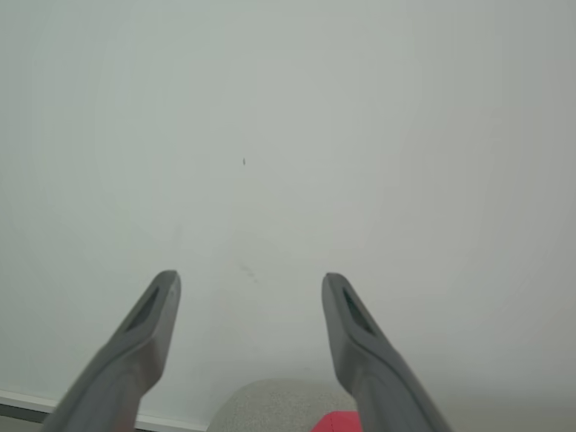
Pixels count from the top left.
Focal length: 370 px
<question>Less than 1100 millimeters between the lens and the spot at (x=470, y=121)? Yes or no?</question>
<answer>Yes.</answer>
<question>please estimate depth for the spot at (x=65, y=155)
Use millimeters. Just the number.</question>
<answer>502</answer>
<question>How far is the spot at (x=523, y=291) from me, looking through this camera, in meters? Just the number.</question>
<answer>0.505</answer>
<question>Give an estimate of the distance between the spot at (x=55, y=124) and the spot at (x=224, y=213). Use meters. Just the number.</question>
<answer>0.267</answer>
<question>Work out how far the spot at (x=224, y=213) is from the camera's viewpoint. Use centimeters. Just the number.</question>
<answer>51.1</answer>
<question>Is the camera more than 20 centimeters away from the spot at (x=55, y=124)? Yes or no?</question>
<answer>Yes.</answer>
